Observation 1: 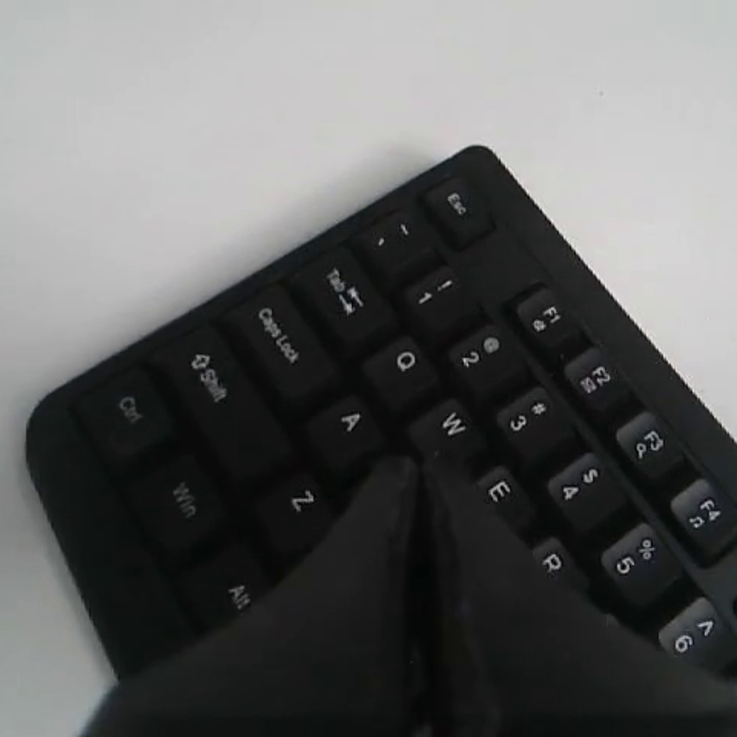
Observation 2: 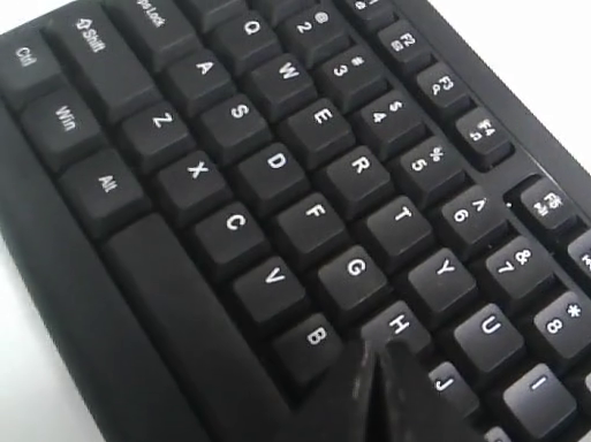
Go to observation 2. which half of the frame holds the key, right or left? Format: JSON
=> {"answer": "left"}
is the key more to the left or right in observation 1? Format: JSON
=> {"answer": "right"}
